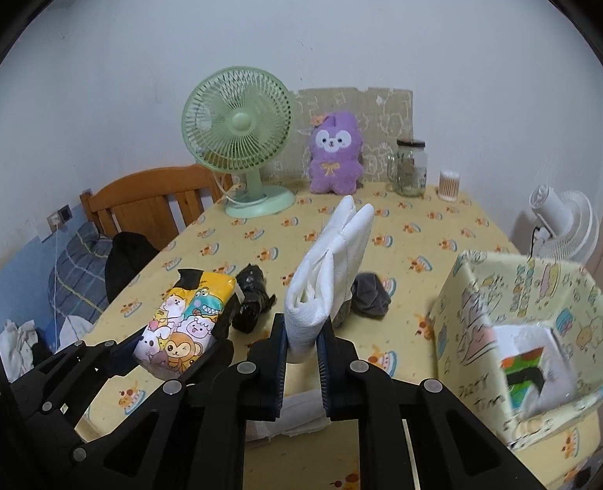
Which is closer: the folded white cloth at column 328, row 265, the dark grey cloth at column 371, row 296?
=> the folded white cloth
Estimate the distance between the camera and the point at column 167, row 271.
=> 0.370 metres
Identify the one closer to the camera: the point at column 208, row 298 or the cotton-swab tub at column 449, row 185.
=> the point at column 208, row 298
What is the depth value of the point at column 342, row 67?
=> 0.510 metres
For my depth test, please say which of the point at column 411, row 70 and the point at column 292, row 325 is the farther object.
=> the point at column 411, row 70
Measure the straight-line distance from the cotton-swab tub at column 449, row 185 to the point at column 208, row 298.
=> 0.589 metres
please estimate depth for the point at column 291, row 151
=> 0.666 metres
